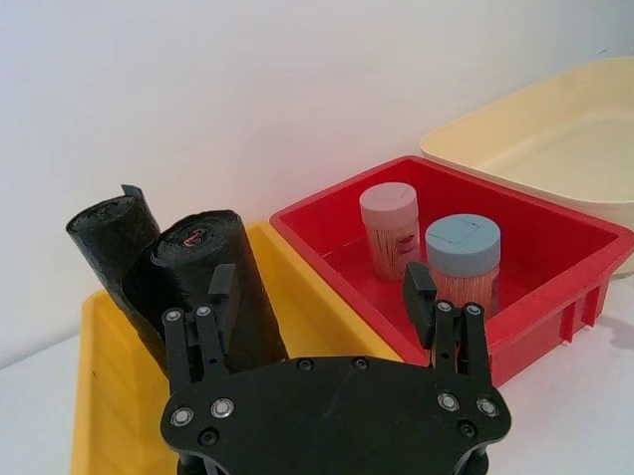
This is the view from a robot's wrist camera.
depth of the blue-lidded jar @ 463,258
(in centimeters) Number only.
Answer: 24.9
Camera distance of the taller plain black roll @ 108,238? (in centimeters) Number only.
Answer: 23.8
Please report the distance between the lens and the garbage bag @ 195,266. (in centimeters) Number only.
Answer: 17.7
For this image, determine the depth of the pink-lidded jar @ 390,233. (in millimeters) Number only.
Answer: 329
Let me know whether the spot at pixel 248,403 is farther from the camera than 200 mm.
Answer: no
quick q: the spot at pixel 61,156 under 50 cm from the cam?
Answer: yes
